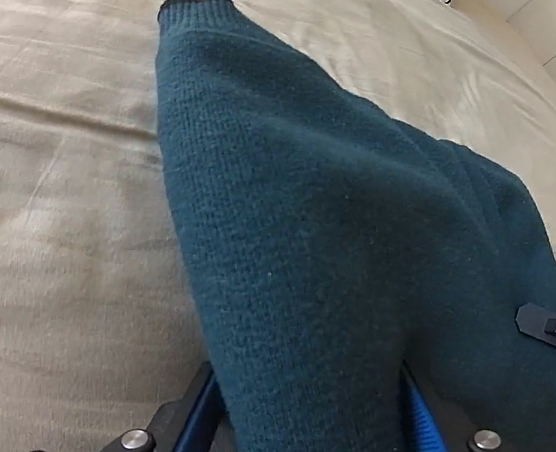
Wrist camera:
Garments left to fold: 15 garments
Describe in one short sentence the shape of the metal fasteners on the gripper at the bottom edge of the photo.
The metal fasteners are round.

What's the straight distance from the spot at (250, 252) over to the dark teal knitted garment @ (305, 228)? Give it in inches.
0.6 inches

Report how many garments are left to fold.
15 garments

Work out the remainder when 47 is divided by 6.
The remainder is 5.

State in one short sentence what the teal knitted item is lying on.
The teal knitted item is lying on a wrinkled beige fabric surface.

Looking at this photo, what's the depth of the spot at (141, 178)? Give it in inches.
5.1 inches

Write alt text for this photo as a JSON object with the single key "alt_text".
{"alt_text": "A dark teal knitted garment on wrinkled beige fabric, with parts of a black and blue gripper at the bottom edge."}

